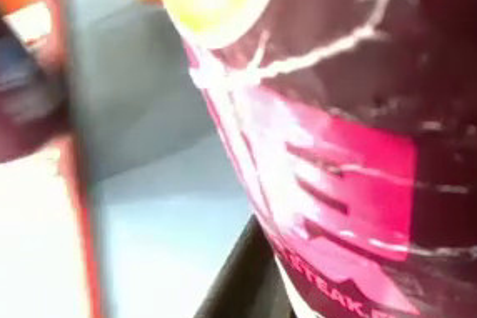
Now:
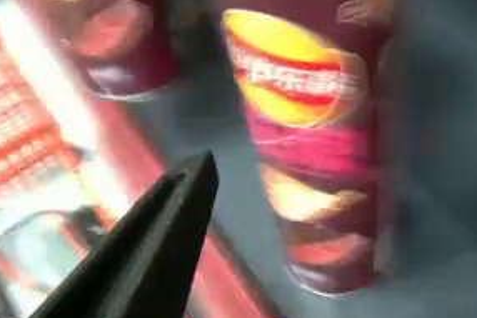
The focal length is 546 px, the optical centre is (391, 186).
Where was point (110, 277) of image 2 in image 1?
on the gripper
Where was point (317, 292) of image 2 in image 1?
out of view
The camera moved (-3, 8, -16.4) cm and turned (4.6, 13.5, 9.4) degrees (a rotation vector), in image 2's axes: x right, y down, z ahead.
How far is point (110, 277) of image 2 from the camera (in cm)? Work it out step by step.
Match in image 1: it moves with the camera, so can't triangulate
Depth by eye: about 8.7 cm
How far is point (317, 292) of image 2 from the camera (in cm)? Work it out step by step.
Match in image 1: out of view, so can't triangulate
Depth by eye: about 31.0 cm
